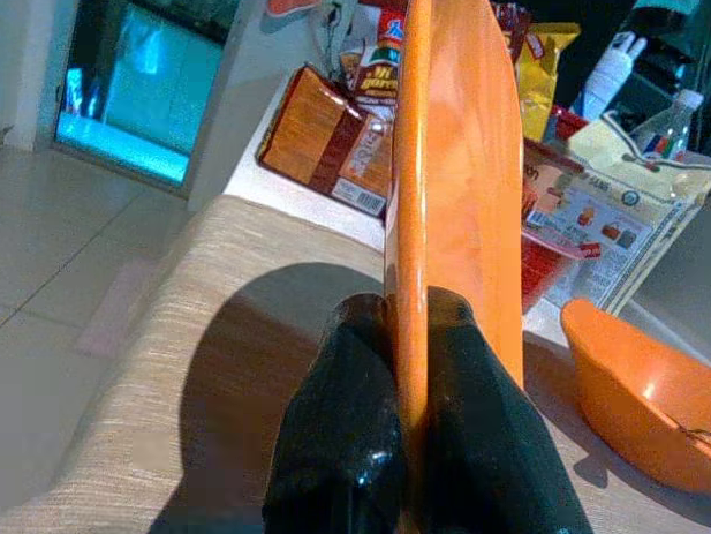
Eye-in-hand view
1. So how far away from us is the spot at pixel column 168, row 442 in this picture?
180 millimeters.
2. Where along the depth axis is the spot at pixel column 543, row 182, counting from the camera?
492 millimeters.
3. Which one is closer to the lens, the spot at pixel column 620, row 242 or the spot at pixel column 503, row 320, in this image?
The spot at pixel column 503, row 320.
